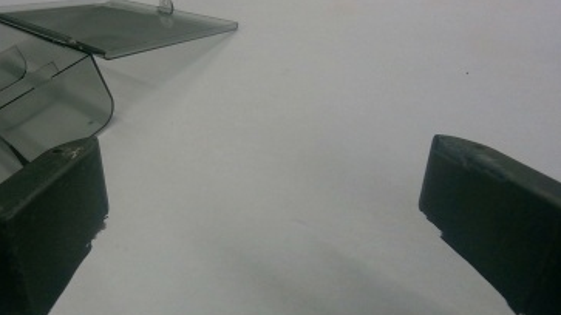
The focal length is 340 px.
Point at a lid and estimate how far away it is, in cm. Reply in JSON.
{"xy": [115, 28], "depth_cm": 30.6}
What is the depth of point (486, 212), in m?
0.071
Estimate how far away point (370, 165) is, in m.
0.157
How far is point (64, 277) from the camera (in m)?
0.072
